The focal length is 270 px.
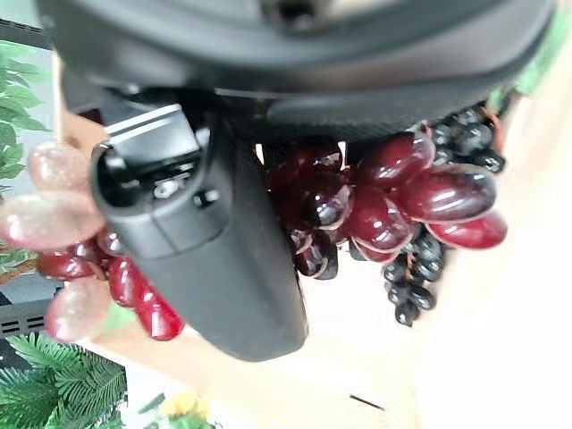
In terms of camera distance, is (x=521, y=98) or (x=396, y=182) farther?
(x=521, y=98)

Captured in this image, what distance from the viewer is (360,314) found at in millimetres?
292

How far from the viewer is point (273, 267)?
0.235 ft

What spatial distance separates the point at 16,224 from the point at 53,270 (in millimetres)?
30

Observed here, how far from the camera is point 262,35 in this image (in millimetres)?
42

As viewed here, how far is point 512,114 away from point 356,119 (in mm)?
189

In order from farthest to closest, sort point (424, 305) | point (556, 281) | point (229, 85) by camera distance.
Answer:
point (424, 305) > point (556, 281) > point (229, 85)

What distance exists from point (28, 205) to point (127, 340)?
0.689 ft

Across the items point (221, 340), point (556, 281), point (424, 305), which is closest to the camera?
point (221, 340)

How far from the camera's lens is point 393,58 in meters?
0.046

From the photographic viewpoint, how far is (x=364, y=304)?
28.8cm

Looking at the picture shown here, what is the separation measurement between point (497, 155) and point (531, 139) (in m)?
0.020

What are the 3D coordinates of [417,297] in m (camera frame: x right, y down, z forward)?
(0.118, 0.066, 0.241)

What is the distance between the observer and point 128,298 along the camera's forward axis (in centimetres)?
10.8

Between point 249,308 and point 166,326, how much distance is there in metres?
0.054

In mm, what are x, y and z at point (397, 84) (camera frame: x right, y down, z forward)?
(21, -26, 51)

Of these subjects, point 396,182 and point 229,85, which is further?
point 396,182

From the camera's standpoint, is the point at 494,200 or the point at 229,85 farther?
the point at 494,200

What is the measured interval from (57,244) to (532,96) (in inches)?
10.67

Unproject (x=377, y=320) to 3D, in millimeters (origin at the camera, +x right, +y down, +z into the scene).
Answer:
(97, 102, 285)

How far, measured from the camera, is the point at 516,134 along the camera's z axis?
0.182 metres

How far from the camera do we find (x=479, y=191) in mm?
77

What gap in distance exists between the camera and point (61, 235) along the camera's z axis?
0.103 metres
